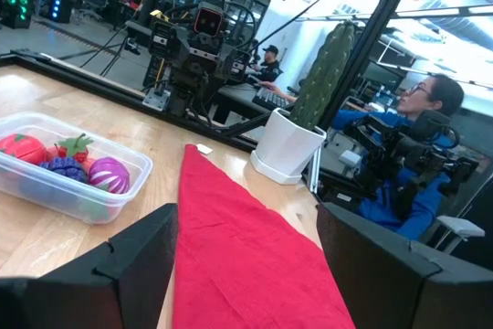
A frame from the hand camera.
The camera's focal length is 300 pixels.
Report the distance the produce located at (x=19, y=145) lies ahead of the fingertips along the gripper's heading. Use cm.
19.8 centimetres
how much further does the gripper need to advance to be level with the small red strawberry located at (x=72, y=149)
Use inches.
9.4 inches
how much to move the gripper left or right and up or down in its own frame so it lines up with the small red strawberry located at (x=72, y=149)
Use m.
Left by 0.190 metres, down by 0.043 metres
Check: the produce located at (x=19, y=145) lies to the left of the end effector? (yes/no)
Yes
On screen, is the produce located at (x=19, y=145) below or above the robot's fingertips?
Above
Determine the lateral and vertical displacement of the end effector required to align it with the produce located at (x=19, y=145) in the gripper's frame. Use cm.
Left by 22.4 centimetres, down by 2.8 centimetres
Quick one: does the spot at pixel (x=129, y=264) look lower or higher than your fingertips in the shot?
Lower
